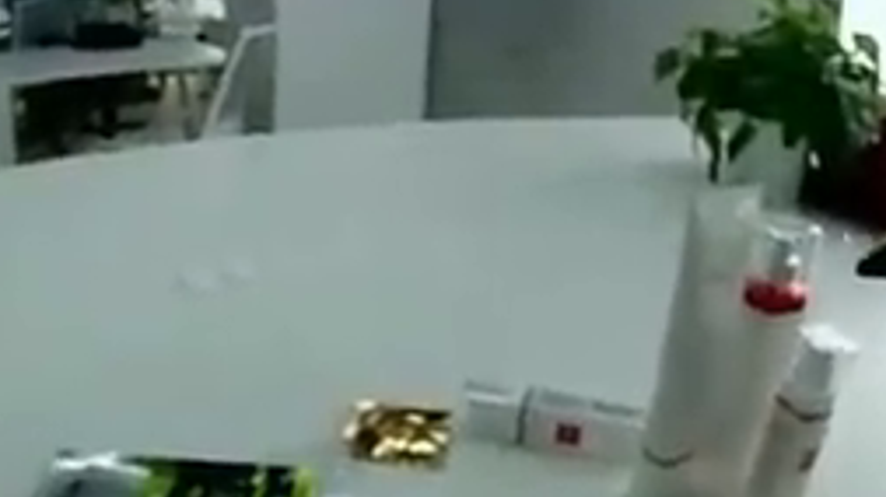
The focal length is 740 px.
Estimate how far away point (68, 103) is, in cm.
313.7
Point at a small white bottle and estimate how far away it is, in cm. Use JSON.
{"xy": [800, 425], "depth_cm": 35.1}
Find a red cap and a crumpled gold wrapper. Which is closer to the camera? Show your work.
Red cap: at (779, 267), depth ~ 37.2 cm
Crumpled gold wrapper: at (397, 432), depth ~ 46.9 cm
Comparison: 37.2 < 46.9
Answer: red cap
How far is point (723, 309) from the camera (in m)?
0.36
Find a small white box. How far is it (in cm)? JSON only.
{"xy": [579, 425], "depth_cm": 44.5}
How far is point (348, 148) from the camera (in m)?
1.17
